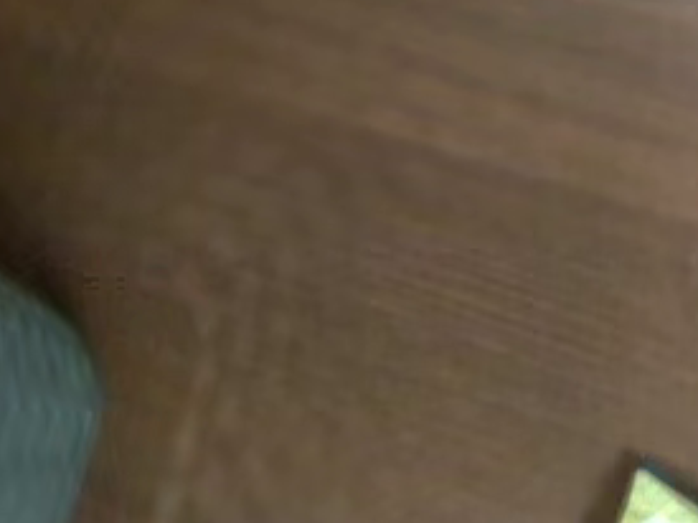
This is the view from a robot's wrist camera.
Q1. How far does the camera sit from the spot at (x=166, y=349)? Answer in a sentence.
A1. I'd estimate 46.8 cm.

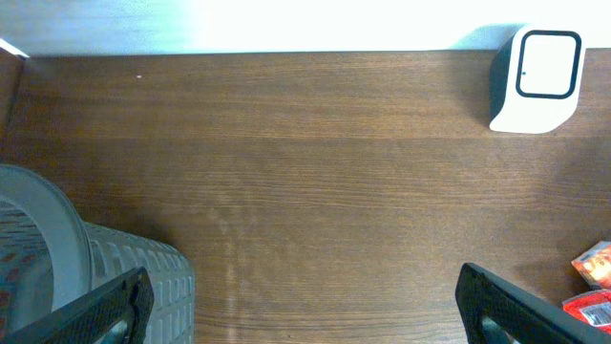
Q2. How far does the camera sit from the spot at (x=216, y=188)? Answer in a sentence.
A2. I'd estimate 46.0 cm.

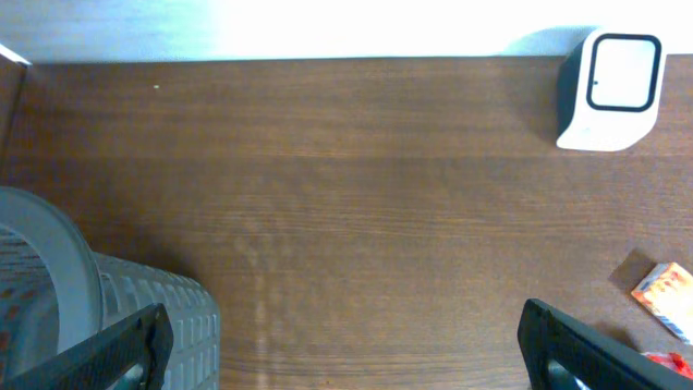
Q3. How far does the camera sit from the spot at (x=444, y=108)? Answer in a sentence.
A3. I'd estimate 48.4 cm.

